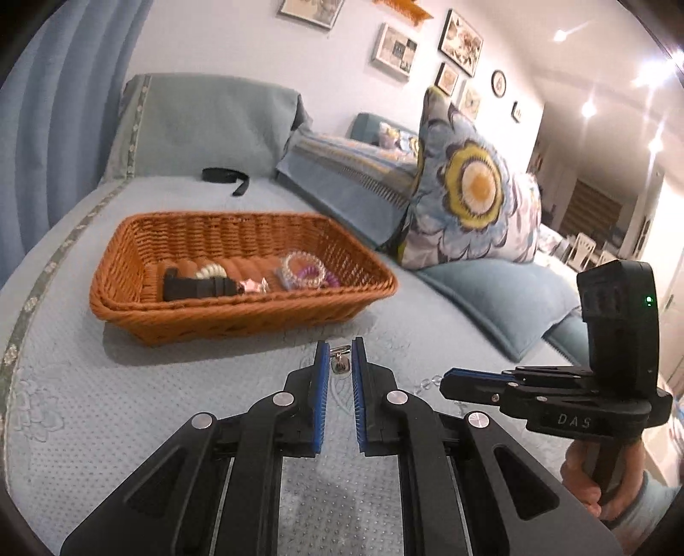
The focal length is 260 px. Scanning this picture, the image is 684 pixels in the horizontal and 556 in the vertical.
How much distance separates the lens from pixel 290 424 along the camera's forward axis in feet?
0.234

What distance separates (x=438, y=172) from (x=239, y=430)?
49.6cm

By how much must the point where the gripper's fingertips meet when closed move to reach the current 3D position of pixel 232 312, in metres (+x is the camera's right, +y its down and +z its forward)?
(-0.076, -0.014, 0.041)

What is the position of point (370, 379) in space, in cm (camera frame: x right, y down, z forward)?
(1.1, 3.5, 9.1)

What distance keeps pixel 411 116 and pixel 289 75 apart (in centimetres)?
85.5

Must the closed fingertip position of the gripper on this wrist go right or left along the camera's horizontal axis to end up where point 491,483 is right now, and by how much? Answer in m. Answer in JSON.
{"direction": "right", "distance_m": 0.036}

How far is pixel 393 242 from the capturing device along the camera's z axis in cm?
55.8

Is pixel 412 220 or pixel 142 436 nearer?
pixel 142 436

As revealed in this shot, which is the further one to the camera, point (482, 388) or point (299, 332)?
point (299, 332)

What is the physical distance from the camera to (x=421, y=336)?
31.8 centimetres

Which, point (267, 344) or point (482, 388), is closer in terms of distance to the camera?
point (482, 388)

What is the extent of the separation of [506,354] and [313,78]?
4.626 ft

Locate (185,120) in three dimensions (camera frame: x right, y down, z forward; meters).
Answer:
(-0.610, -0.634, 0.744)

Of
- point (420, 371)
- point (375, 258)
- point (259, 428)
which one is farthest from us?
point (375, 258)

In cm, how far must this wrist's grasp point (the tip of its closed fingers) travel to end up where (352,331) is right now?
15.7

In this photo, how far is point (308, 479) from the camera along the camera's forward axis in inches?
5.32

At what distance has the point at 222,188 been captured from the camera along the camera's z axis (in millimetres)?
713

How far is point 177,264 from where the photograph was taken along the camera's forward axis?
0.272 m

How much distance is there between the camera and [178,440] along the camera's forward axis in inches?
2.16

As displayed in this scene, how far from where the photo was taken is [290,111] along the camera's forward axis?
3.248 ft

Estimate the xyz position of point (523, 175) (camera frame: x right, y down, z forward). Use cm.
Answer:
(64.1, -38.1, 70.9)

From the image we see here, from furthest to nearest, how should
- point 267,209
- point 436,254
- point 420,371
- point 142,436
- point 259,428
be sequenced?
1. point 267,209
2. point 436,254
3. point 420,371
4. point 142,436
5. point 259,428

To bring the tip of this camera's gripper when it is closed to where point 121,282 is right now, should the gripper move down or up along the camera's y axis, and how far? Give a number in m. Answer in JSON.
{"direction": "up", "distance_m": 0.035}

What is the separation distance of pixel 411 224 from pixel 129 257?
471 mm

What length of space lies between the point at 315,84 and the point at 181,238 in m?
1.245

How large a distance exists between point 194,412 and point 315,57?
1.490m

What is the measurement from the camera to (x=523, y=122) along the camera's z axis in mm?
2018
